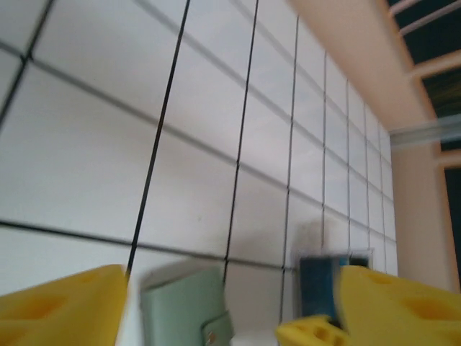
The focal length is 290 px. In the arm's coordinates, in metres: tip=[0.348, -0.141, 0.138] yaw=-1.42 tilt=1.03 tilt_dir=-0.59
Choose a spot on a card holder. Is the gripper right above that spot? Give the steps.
Card holder: at (180, 303)
Where the gripper would land: (77, 258)
Error right in the picture ~ 0.076 m
Error up in the picture ~ -0.036 m
Picture right, in the arm's axes = (cos(yaw), sin(yaw)) = (cos(-1.42), sin(-1.42)) = (0.150, -0.989)
Picture up, in the arm's axes = (-sin(yaw), cos(yaw)) = (0.989, 0.150)
Move = error right * picture right + error up * picture up = 0.076 * (0.150, -0.989) + (-0.036) * (0.989, 0.150) = (-0.024, -0.081) m
New position = tip + move = (0.348, -0.141) + (-0.024, -0.081) = (0.324, -0.222) m
Length of the move = sqrt((-0.024)**2 + (-0.081)**2) = 0.084 m
Lined up (within 0.02 m)? 0.084 >= 0.02, so no
